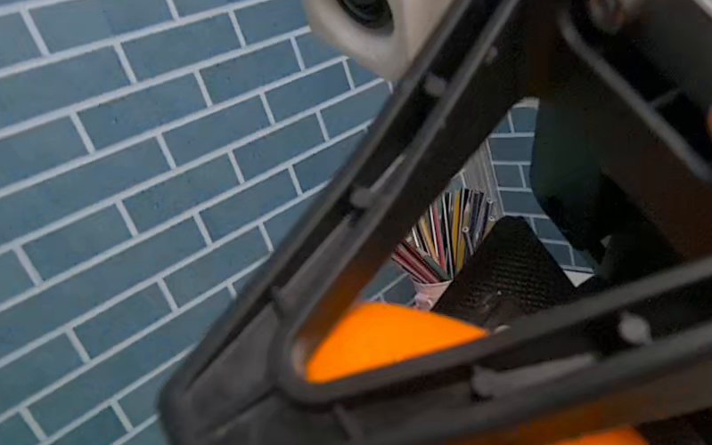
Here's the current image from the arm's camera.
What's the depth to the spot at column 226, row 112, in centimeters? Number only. 71.6
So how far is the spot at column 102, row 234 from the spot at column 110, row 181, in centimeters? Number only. 4.9
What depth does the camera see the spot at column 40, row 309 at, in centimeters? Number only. 61.6
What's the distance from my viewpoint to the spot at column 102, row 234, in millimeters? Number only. 644
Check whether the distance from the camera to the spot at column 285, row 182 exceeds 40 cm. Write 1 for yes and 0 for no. 1
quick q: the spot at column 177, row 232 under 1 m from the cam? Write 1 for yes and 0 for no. 1
